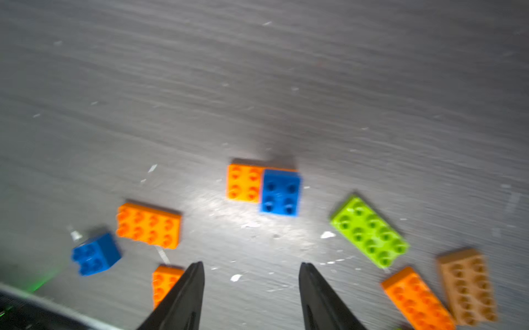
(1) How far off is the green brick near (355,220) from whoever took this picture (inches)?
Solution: 6.4 in or so.
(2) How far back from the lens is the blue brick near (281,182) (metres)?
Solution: Its depth is about 0.143 m.
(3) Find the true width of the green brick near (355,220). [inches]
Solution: 1.2 in, roughly.
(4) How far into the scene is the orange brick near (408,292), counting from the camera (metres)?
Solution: 0.170 m, roughly.
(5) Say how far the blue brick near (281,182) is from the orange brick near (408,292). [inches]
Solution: The distance is about 6.2 in.
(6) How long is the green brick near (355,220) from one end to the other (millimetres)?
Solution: My estimate is 64 mm.
